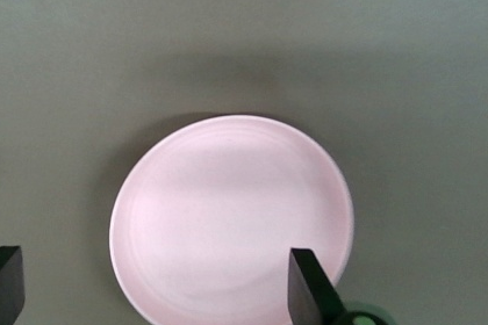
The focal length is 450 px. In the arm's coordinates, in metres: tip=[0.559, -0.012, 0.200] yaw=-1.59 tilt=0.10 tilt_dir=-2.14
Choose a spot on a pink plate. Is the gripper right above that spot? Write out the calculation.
Pink plate: pixel (231, 229)
Going straight down, the gripper lands at: (148, 151)
Error right in the picture: about 0.070 m
Error up in the picture: about -0.078 m
Picture right, in the arm's axes = (cos(yaw), sin(yaw)) = (cos(-1.59), sin(-1.59)) = (-0.019, -1.000)
Picture up, in the arm's axes = (-sin(yaw), cos(yaw)) = (1.000, -0.019)
Move = error right * picture right + error up * picture up = 0.070 * (-0.019, -1.000) + (-0.078) * (1.000, -0.019) = (-0.079, -0.069) m
Goal = tip + move = (0.559, -0.012) + (-0.079, -0.069) = (0.480, -0.081) m
Length of the move = sqrt((-0.079)^2 + (-0.069)^2) = 0.105 m
Lined up (within 0.02 m)? 0.105 >= 0.02, so no
